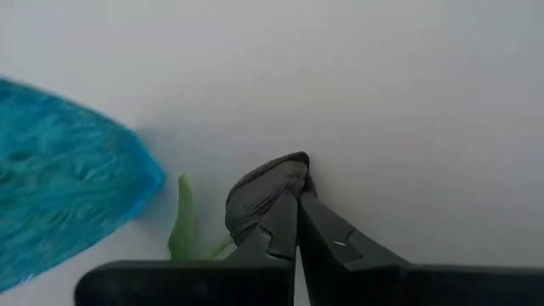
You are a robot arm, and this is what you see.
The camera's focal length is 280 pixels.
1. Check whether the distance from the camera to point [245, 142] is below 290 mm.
yes
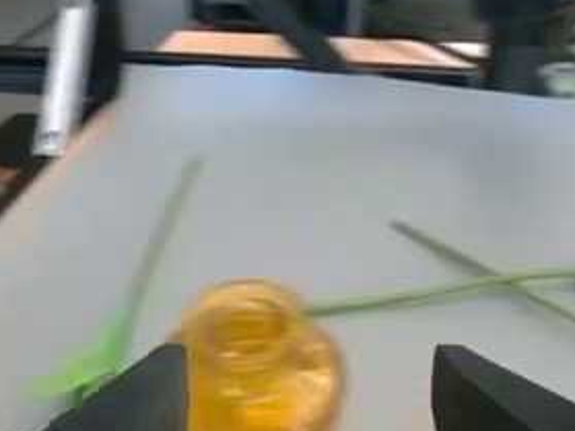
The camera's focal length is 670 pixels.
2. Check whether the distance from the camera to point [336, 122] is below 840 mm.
yes
